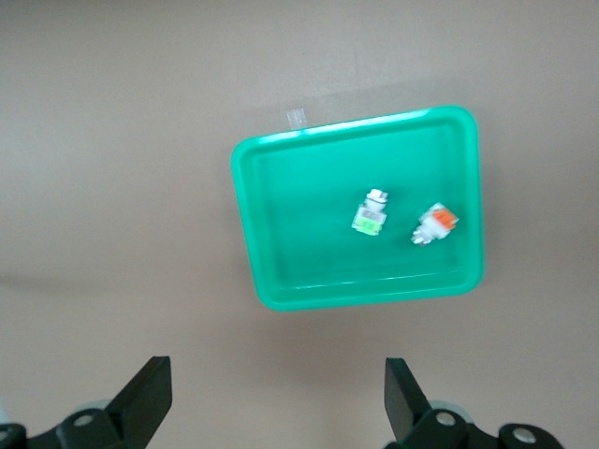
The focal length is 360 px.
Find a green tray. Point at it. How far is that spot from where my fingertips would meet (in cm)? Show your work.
Where the fingertips would meet: at (279, 365), depth ≈ 16.4 cm
Green tray: at (302, 181), depth ≈ 53.0 cm
Forward = object depth − fingertip depth = 53.0 − 16.4 = 36.6 cm
Right of the fingertips ≈ 1.1 cm
Down from the fingertips ≈ -13.0 cm
Distance = √(forward² + right² + down²) = √(36.6² + 1.1² + (-13.0)²) = 38.9 cm
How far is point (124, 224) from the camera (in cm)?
57.8
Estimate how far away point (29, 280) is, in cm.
62.6
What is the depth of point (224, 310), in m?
0.60
